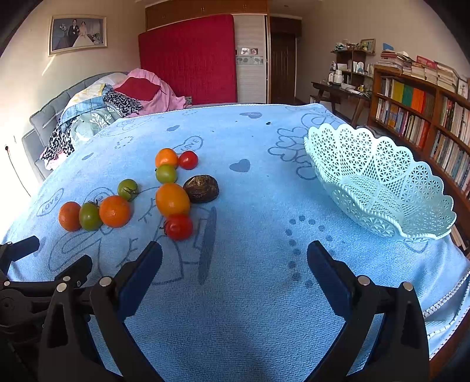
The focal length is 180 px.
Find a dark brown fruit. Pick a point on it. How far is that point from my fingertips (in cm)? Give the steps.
Where the fingertips would meet: pixel (234, 242), depth ≈ 12.9 cm
Dark brown fruit: pixel (202, 189), depth ≈ 19.7 cm
Forward = object depth - fingertip depth = 19.7 - 12.9 = 6.8 cm
Right of the fingertips ≈ -3.5 cm
Down from the fingertips ≈ -4.1 cm
Total distance = √(forward² + right² + down²) = √(6.8² + (-3.5)² + (-4.1)²) = 8.7 cm
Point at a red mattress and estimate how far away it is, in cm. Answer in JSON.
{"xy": [188, 59], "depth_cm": 241.1}
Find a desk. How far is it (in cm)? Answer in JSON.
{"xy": [339, 91], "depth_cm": 146.5}
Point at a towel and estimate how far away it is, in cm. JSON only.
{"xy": [250, 308], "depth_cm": 11.4}
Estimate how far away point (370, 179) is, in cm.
20.7
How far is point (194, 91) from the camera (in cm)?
273.4
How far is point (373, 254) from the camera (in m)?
0.126
